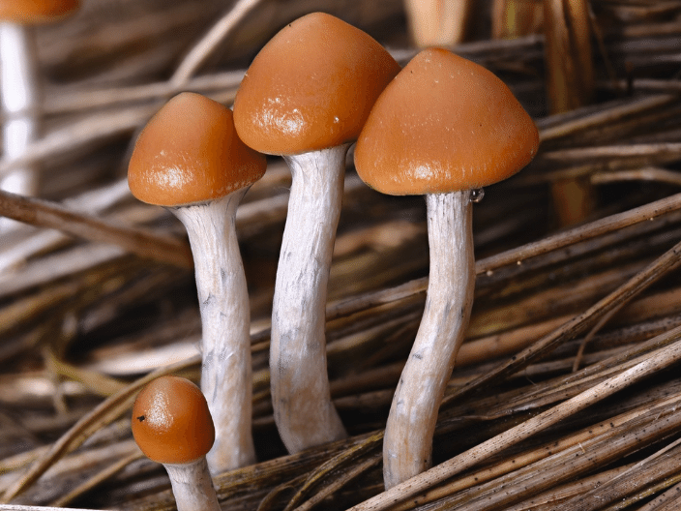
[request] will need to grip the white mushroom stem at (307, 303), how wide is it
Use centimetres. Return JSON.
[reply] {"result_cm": 0.7}
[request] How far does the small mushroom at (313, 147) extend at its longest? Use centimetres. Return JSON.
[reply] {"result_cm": 5.3}
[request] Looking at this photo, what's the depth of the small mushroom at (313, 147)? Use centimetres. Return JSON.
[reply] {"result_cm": 10.9}
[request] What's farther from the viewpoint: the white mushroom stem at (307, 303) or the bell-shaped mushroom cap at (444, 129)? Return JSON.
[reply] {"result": "white mushroom stem"}
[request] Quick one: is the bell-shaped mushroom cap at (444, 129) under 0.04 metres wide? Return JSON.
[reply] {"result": true}
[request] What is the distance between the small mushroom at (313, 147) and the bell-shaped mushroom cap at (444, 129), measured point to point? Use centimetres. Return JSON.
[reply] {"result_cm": 1.6}
